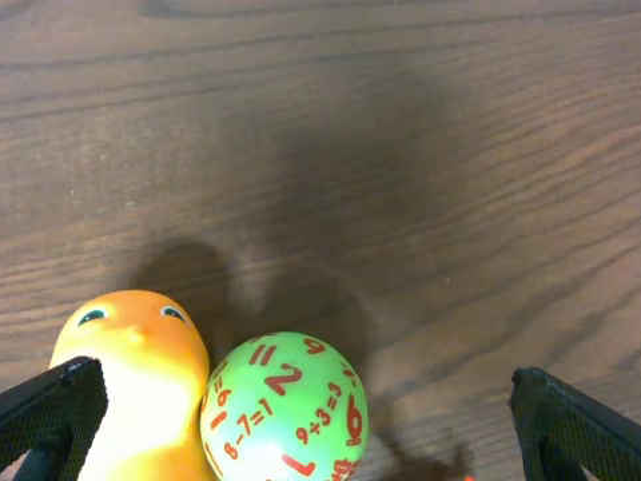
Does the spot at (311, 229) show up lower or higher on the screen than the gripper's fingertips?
The spot at (311, 229) is higher in the photo.
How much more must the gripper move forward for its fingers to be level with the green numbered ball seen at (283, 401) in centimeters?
Still 3.9 centimeters.
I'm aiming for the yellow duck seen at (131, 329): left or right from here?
Left, that's it.
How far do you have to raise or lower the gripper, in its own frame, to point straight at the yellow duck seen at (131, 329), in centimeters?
It's 2.4 centimeters down.
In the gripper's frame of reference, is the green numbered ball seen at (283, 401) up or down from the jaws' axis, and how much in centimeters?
4.0 centimeters down relative to the gripper axis.
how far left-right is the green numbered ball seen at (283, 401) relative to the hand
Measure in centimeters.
Probably 0.7 centimeters left.
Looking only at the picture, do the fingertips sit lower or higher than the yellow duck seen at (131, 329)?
In the picture, the fingertips appear lower than the yellow duck seen at (131, 329).
